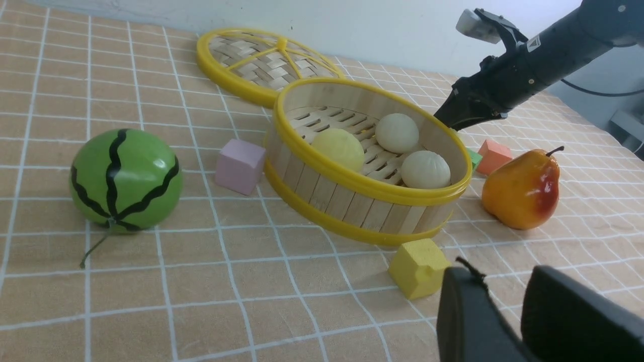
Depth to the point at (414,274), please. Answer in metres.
about 0.375 metres
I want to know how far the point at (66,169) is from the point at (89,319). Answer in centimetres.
about 14.9 centimetres
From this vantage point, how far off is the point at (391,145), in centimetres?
about 51.8 centimetres
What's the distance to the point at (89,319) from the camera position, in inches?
about 10.9 inches
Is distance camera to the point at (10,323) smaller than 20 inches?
yes
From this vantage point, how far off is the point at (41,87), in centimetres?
about 45.0 centimetres
